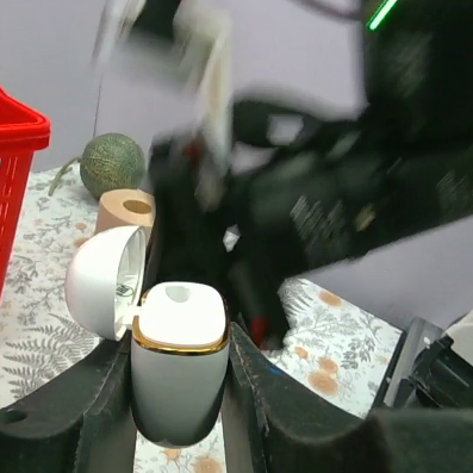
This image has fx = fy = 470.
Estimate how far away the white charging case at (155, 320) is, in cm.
11.0
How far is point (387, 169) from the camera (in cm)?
18.2
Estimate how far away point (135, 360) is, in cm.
10.8
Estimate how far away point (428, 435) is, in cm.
3.3
